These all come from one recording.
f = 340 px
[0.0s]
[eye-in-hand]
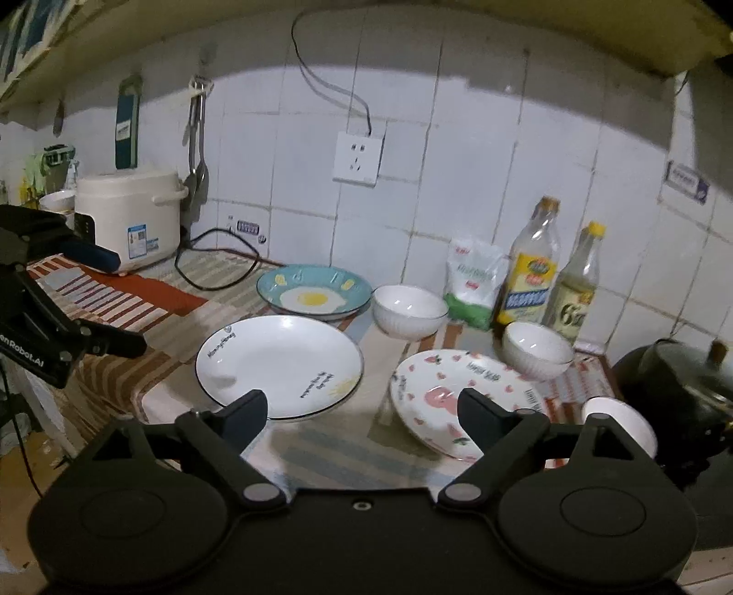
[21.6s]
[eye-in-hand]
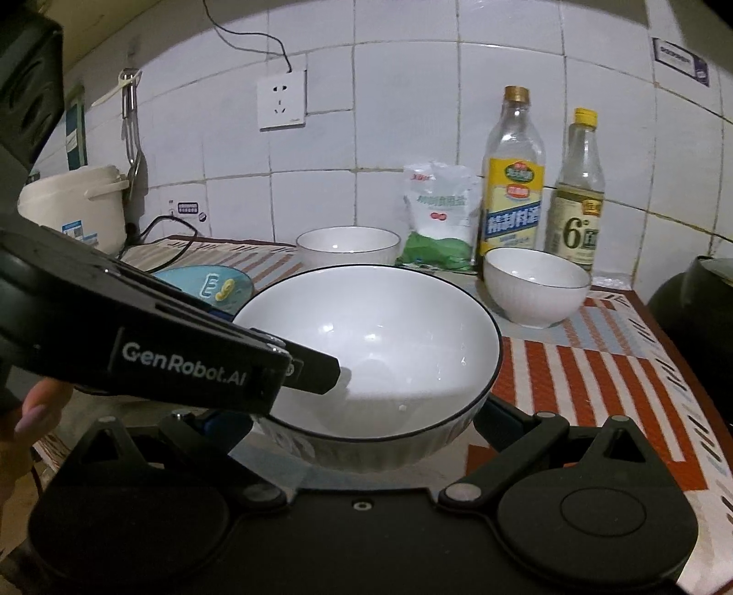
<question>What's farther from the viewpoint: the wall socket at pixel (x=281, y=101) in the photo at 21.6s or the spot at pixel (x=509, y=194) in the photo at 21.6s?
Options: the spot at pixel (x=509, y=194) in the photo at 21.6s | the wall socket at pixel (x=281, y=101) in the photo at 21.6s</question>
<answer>the wall socket at pixel (x=281, y=101) in the photo at 21.6s</answer>
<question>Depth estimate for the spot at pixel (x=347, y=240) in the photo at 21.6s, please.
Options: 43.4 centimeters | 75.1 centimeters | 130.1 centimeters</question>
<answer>43.4 centimeters</answer>
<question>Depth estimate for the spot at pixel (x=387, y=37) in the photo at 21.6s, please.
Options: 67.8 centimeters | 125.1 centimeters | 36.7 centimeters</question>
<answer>36.7 centimeters</answer>
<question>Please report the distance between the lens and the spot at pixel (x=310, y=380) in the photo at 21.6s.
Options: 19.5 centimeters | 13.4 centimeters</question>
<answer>13.4 centimeters</answer>
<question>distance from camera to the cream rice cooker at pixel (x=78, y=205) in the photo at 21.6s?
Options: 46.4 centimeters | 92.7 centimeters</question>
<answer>46.4 centimeters</answer>
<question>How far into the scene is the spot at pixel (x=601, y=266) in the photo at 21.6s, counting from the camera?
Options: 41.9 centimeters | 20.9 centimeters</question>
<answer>41.9 centimeters</answer>
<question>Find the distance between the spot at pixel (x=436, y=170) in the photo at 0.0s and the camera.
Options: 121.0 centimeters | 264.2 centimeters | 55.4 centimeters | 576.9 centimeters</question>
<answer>55.4 centimeters</answer>
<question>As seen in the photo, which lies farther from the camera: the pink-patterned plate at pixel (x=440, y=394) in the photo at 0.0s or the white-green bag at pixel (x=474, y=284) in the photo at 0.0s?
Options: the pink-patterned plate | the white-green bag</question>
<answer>the white-green bag</answer>
